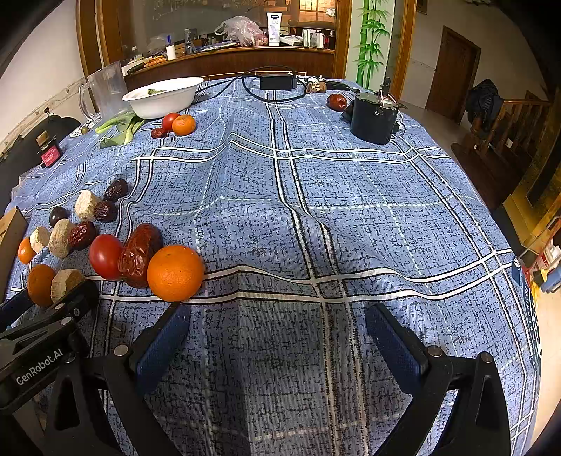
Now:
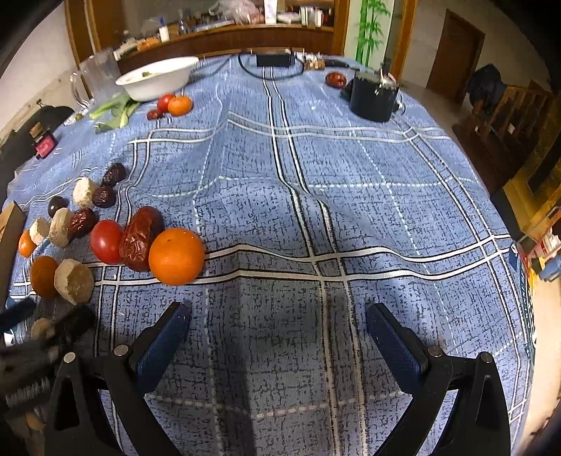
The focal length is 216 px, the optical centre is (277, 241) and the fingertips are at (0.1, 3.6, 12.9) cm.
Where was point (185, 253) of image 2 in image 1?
[185, 269]
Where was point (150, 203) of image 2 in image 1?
[151, 220]
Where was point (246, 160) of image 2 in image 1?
[247, 181]
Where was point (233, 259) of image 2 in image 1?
[233, 280]
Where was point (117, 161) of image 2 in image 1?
[120, 177]
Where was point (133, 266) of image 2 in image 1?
[131, 281]
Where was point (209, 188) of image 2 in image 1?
[210, 208]
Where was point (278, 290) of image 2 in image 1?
[279, 312]
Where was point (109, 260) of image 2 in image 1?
[107, 274]
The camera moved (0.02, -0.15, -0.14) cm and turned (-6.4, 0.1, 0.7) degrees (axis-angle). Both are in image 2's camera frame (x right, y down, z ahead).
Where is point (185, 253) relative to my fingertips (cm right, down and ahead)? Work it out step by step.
Same point in image 1: (185, 269)
Lens distortion: small
Corrected for the turn = (185, 269) rotated by (6.4, -0.1, -0.7) degrees = (186, 246)
Parallax in y = 246 − 253 = -7 px, too small to triangulate
Depth ≈ 10.6 cm
Right of the camera ≈ -4.8 cm
Down from the camera ≈ 0.6 cm
Offset = (right, down, depth) − fingertips = (-4.8, 0.6, 10.6) − (0.1, 3.6, 12.9) = (-4.9, -3.0, -2.3) cm
Between the fingers? no
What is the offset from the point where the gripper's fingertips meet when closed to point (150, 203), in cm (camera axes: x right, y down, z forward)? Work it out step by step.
Same point in image 1: (151, 220)
Lens distortion: too large to triangulate
Depth ≈ 14.1 cm
Right of the camera ≈ -9.5 cm
Down from the camera ≈ -2.9 cm
Offset = (right, down, depth) − fingertips = (-9.5, -2.9, 14.1) − (0.1, 3.6, 12.9) = (-9.6, -6.5, 1.2) cm
Between the fingers? no
